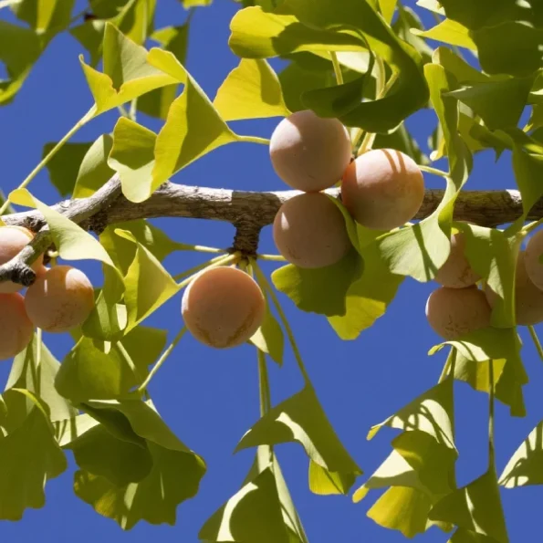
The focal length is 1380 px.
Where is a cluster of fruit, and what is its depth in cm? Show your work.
Pixel: (322, 169)
Opposite edges: (276, 172), (422, 200)
Apparent size = sqrt((422 - 276)^2 + (200 - 172)^2) = 149 px
Physical size: about 4.3 cm
Distance = focal length * physical size / apparent size = 1380 * 4.3 / 149 = 39.8 cm
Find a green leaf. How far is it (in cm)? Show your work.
Pixel: (433, 228)
Opposite edges: (415, 277), (448, 77)
Apparent size = sqrt((448 - 415)^2 + (277 - 77)^2) = 203 px
Physical size: about 5.6 cm
Distance = focal length * physical size / apparent size = 1380 * 5.6 / 203 = 38.1 cm
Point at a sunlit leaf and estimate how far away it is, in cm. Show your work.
Pixel: (160, 478)
Opposite edges: (136, 401), (146, 521)
Apparent size = sqrt((146 - 136)^2 + (521 - 401)^2) = 120 px
Physical size: about 4.0 cm
Distance = focal length * physical size / apparent size = 1380 * 4.0 / 120 = 46.0 cm
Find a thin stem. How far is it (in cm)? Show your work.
Pixel: (283, 319)
Opposite edges: (252, 258), (311, 385)
Apparent size = sqrt((311 - 252)^2 + (385 - 258)^2) = 140 px
Physical size: about 4.7 cm
Distance = focal length * physical size / apparent size = 1380 * 4.7 / 140 = 46.3 cm
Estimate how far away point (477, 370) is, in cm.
48.2
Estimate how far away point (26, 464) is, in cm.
46.4
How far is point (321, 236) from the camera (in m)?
0.39
